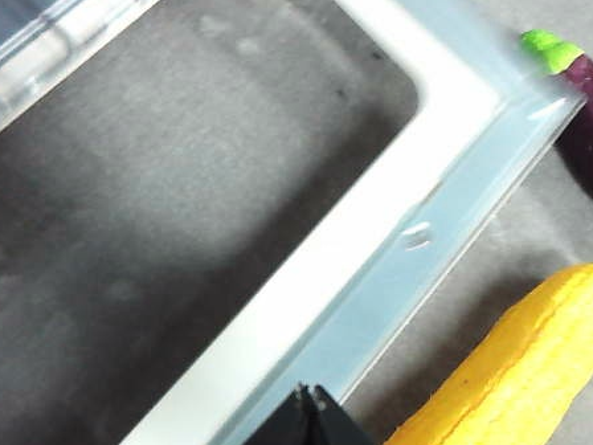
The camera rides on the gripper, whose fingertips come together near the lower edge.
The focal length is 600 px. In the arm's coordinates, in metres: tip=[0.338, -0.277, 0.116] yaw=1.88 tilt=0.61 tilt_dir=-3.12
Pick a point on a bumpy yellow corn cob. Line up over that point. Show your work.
Bumpy yellow corn cob: at (474, 439)
Going straight down, the gripper lands at: (258, 426)
Error right in the picture ≈ 0.069 m
Error up in the picture ≈ -0.004 m
Picture right, in the arm's axes = (cos(yaw), sin(yaw)) = (cos(1.88), sin(1.88)) = (-0.304, 0.953)
Picture up, in the arm's axes = (-sin(yaw), cos(yaw)) = (-0.953, -0.304)
Move = error right · picture right + error up · picture up = 0.069 · (-0.304, 0.953) + (-0.004) · (-0.953, -0.304) = (-0.017, 0.067) m
Goal = tip + move = (0.338, -0.277) + (-0.017, 0.067) = (0.321, -0.210) m
Length of the move = √((-0.017)² + 0.067²) = 0.069 m
Lined up already (within 0.02 m)? 0.069 ≥ 0.02, so no
